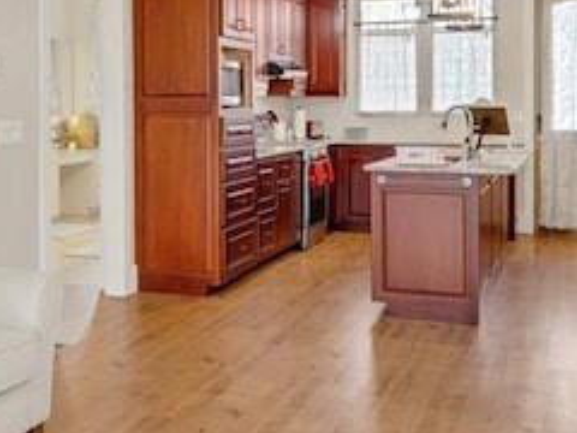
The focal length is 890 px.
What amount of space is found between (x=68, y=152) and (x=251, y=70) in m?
3.08

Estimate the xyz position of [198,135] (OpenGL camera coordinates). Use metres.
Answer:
(-0.60, 0.54, -5.82)

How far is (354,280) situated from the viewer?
6.56 m

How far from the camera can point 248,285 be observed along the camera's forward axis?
633 centimetres

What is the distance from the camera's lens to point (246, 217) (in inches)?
255

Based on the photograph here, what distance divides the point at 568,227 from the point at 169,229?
4618mm

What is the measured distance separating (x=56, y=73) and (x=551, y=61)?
501 cm

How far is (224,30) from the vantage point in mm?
5875

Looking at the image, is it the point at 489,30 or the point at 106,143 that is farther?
the point at 489,30

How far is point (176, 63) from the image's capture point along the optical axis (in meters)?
5.80

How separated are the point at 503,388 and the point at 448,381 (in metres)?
0.24

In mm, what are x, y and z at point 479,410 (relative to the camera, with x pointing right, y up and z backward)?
(774, -784, -3935)

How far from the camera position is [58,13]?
8978 mm

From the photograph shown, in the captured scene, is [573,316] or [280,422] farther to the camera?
[573,316]

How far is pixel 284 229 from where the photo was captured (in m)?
7.40

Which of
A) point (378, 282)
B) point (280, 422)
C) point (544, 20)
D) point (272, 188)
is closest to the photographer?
point (280, 422)

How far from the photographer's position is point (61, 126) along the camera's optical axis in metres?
9.24

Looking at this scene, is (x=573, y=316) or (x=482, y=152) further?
(x=482, y=152)

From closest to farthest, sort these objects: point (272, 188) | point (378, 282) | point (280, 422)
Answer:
point (280, 422), point (378, 282), point (272, 188)

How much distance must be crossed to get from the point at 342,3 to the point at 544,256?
10.4 feet

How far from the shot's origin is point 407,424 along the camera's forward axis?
374 cm

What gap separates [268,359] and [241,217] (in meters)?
1.94

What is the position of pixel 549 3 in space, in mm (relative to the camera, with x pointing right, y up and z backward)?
(2497, 2074, -8726)
